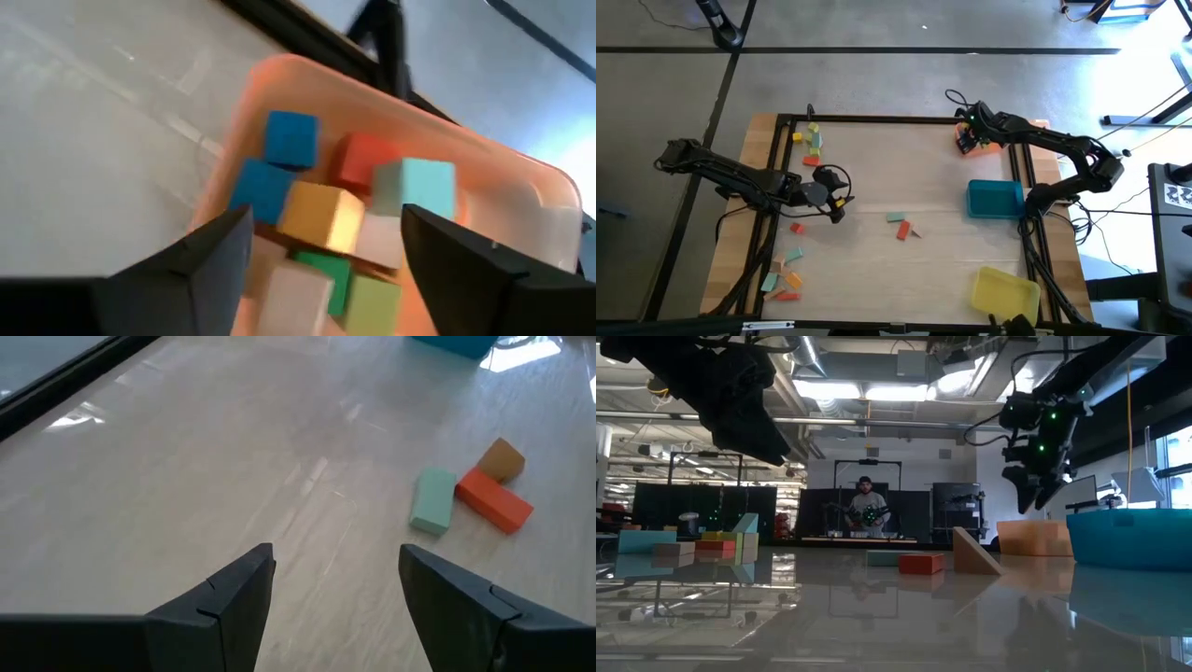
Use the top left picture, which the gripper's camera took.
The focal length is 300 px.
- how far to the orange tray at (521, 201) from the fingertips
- 16.2 centimeters
